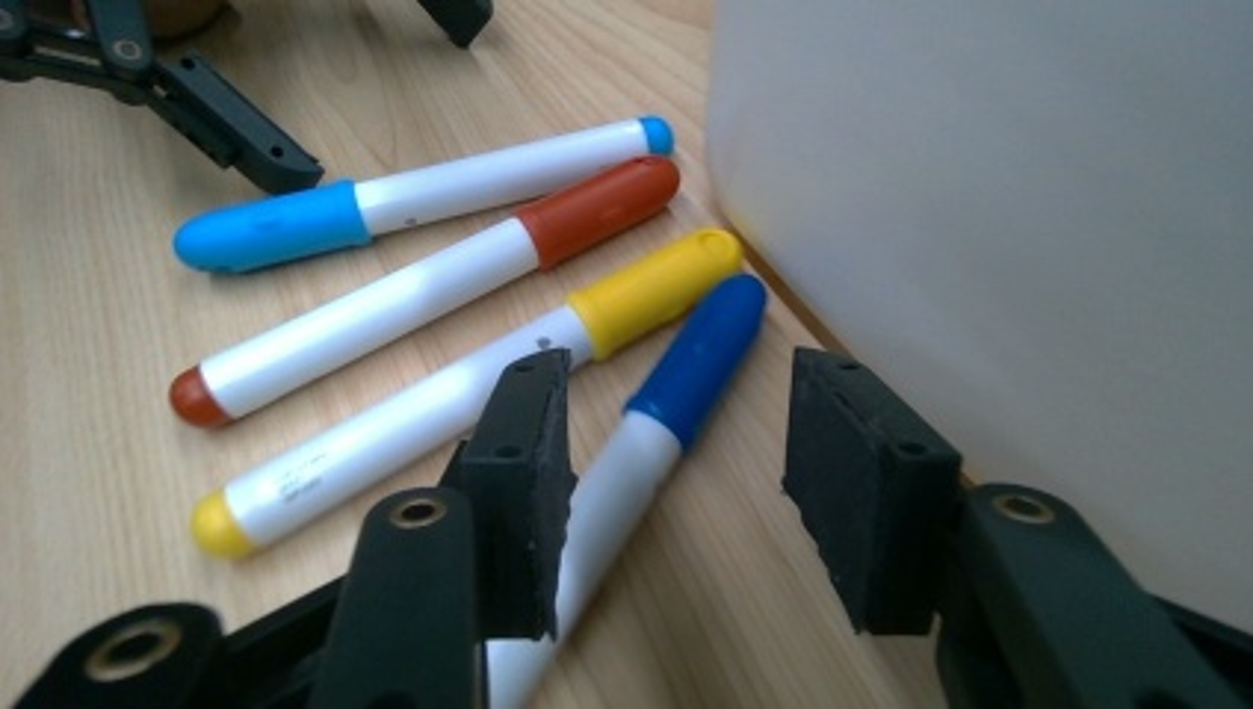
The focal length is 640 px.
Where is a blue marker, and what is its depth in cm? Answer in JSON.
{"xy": [672, 406], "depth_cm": 13.7}
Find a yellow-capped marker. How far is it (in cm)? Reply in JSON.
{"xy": [273, 500], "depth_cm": 12.8}
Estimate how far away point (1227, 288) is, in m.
0.071
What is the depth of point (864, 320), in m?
0.135
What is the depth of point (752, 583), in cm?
13.2
